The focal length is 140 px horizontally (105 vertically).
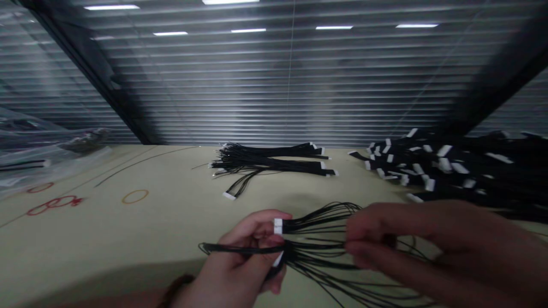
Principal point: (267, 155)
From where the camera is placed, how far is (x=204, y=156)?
1.387 feet

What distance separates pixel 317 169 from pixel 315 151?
0.363ft

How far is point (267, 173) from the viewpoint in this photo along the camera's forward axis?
347mm

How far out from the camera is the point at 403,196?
26.0 cm

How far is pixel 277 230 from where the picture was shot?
0.139 m

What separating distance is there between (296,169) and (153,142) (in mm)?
567

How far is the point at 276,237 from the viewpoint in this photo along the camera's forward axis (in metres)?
0.132

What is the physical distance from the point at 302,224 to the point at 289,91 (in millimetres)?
593

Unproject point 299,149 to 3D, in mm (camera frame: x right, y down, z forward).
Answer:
(106, -24, 445)

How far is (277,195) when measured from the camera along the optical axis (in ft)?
0.914

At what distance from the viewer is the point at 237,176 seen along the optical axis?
343 millimetres

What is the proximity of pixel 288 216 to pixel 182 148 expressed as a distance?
0.481 meters

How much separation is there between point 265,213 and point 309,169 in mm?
239

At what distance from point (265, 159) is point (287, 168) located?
7.7 centimetres

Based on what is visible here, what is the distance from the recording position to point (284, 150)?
1.461 feet

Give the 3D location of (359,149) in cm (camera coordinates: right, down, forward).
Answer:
(30.2, -2.4, 44.3)

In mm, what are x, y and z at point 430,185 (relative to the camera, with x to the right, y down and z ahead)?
(327, 80, 273)

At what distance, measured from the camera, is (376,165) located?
1.165 feet
